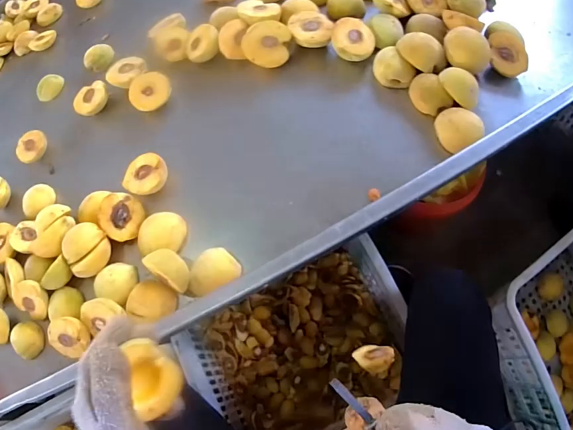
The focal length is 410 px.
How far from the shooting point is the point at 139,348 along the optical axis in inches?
11.97

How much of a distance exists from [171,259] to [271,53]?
341 millimetres

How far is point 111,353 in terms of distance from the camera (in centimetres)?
27.0

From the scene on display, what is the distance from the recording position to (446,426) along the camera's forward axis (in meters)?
0.21

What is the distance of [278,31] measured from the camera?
57.7 cm

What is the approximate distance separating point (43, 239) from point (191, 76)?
351 mm

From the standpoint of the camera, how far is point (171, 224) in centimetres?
52.1

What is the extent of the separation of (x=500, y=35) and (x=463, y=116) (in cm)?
18.4

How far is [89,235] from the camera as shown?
1.658 feet

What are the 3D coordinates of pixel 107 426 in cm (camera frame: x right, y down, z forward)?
(-12.9, 15.7, 25.3)

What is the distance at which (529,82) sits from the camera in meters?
0.54

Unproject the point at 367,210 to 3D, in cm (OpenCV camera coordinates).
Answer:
(9.4, -0.7, 46.8)

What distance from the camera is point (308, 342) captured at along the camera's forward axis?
0.76m

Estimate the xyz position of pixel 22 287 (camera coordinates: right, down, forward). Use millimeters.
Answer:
(-386, 100, 503)

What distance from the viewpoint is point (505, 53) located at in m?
0.53

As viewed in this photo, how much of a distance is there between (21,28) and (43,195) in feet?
1.73
